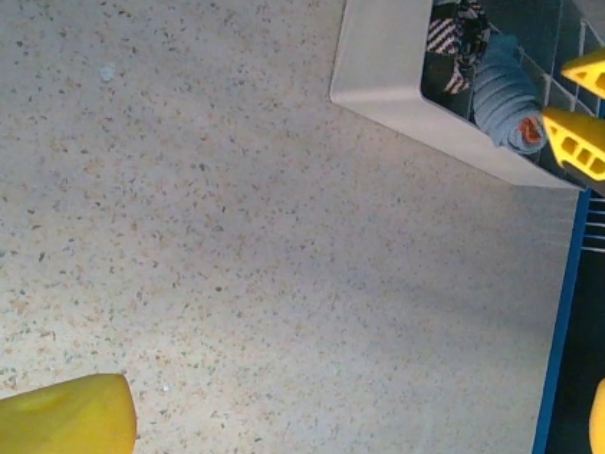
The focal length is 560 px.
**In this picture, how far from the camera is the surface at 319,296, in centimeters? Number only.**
40.7

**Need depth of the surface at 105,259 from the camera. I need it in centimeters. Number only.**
29.7

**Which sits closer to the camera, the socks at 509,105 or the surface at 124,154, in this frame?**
surface at 124,154

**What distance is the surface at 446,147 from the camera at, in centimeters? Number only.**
47.1

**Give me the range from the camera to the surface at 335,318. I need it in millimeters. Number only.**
422

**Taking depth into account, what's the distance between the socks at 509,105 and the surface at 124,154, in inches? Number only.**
9.7

